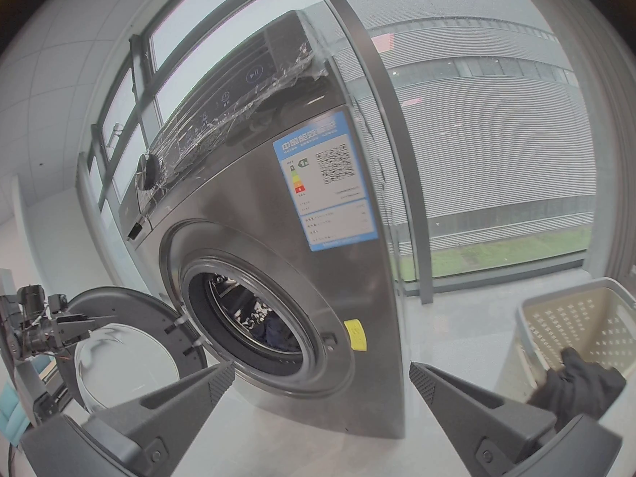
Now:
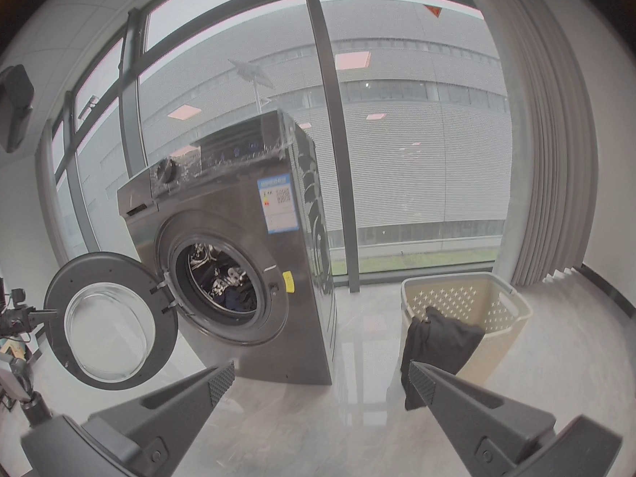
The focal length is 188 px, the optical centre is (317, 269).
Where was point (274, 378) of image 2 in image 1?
[330, 427]
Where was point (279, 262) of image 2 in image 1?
[336, 303]
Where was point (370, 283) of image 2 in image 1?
[445, 290]
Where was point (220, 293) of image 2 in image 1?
[259, 322]
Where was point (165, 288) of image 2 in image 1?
[185, 324]
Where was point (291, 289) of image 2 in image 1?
[360, 346]
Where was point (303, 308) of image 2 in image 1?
[379, 370]
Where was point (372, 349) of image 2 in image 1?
hidden
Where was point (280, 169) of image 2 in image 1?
[320, 105]
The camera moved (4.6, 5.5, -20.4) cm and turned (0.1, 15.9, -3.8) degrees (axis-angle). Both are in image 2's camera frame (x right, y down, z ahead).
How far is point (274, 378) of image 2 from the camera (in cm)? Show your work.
In image 1: (330, 427)
Lens distortion: too large to triangulate
Depth ~ 66.1 cm
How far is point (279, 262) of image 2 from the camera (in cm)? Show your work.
In image 1: (336, 303)
Lens distortion: small
Corrected for the turn = (336, 303) rotated by (-0.1, -15.9, 3.8) degrees = (281, 303)
Parallax in y = 303 - 262 = 41 px
Pixels from centre = 303 - 269 = 34 px
Depth = (focal length * move down - pixels from centre * move ahead) / parallax = (188 * 5.5 - 34 * (-20.4)) / 41 = (1034 - (-693.6)) / 41 = 1727.6 / 41 = 42.1 cm
